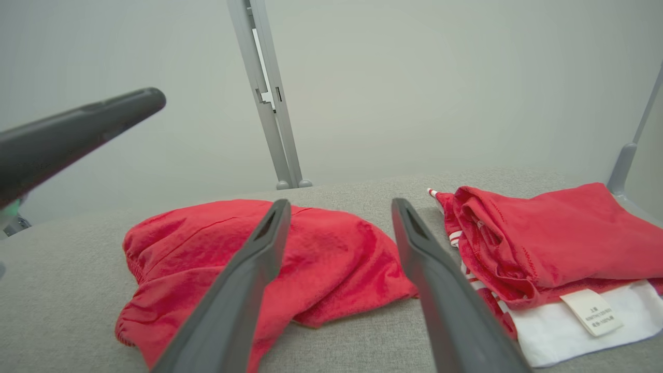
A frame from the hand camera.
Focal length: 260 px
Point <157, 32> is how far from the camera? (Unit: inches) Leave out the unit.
23.6
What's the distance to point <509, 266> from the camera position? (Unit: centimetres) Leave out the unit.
19.6
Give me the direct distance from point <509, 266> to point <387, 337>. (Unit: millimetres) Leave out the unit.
110
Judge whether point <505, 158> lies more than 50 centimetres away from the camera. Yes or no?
Yes.
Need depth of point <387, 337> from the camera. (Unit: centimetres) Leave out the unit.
19.5
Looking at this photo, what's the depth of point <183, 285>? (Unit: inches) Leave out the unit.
8.6
